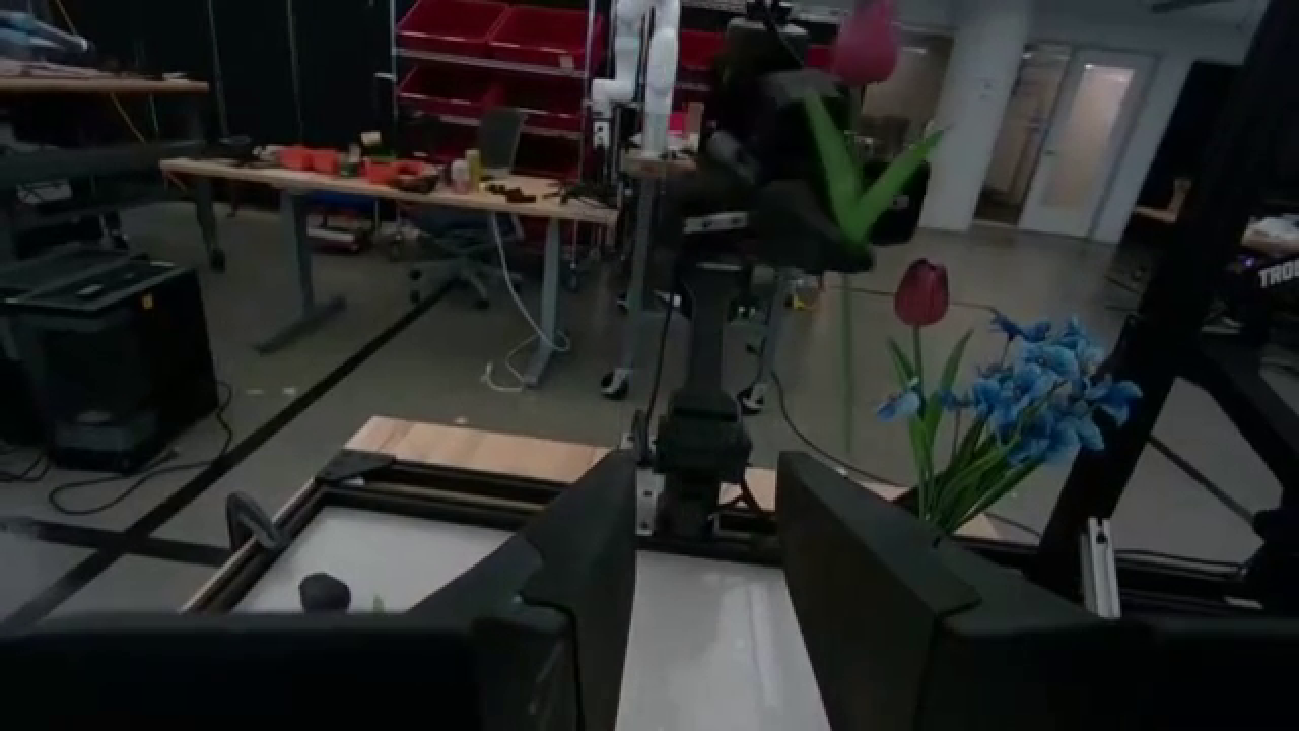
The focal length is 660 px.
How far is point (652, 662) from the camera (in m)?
0.532
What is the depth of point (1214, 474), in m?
2.841
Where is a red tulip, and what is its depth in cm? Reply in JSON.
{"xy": [930, 273], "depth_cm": 41.2}
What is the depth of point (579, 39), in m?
3.612
